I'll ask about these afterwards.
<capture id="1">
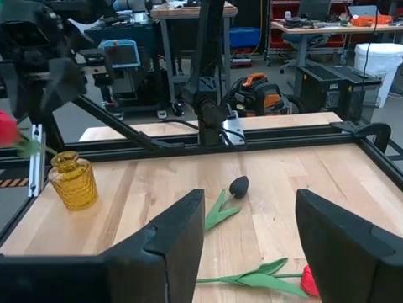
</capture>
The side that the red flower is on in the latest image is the right.
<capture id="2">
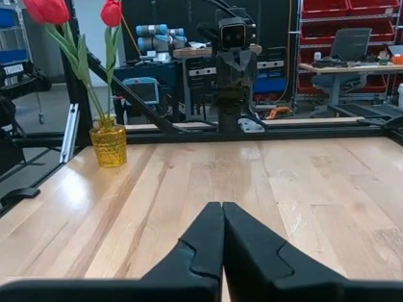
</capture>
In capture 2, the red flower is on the left.
